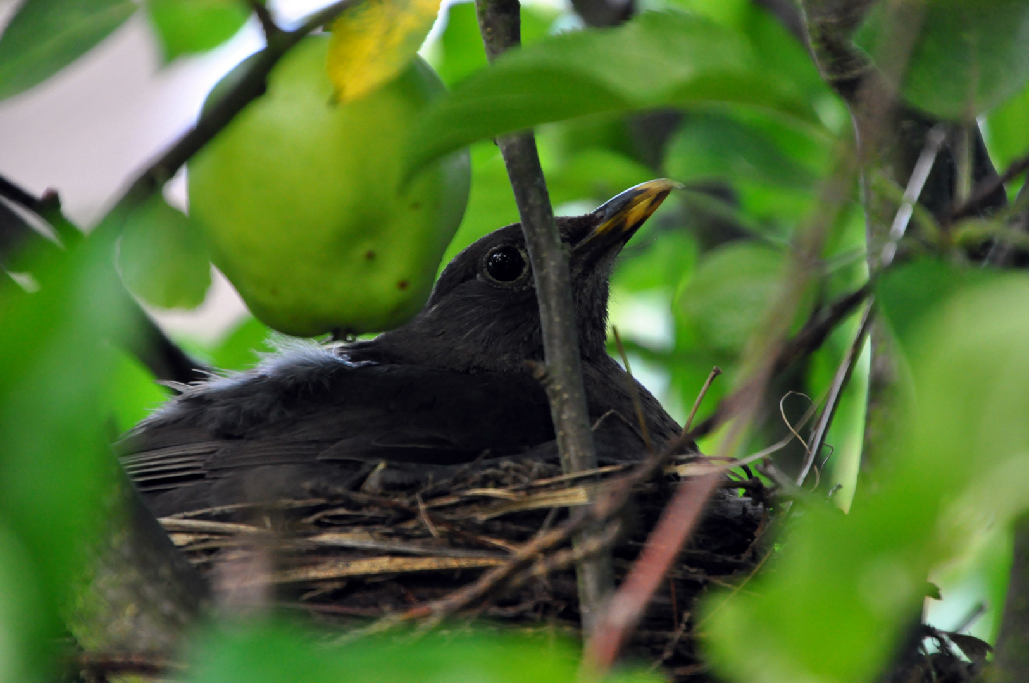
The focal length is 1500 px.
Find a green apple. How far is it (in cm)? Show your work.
Position in the image: (326, 200)
Endpoints: (297, 45), (351, 331)
Span in the image = √((351 − 297)² + (331 − 45)²) = 291 px
Physical span ≈ 6.9 cm
Distance from the camera = focal length × physical span / span in the image = 1500 × 6.9 / 291 = 35.6 cm
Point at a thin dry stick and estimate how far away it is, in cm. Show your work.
Position in the image: (836, 394)
Endpoints: (798, 484), (871, 301)
Span in the image = √((871 − 798)² + (484 − 301)²) = 197 px
Physical span ≈ 5.6 cm
Distance from the camera = focal length × physical span / span in the image = 1500 × 5.6 / 197 = 42.6 cm
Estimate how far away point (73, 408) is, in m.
0.232
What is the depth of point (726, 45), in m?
0.271
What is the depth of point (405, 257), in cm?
37.4
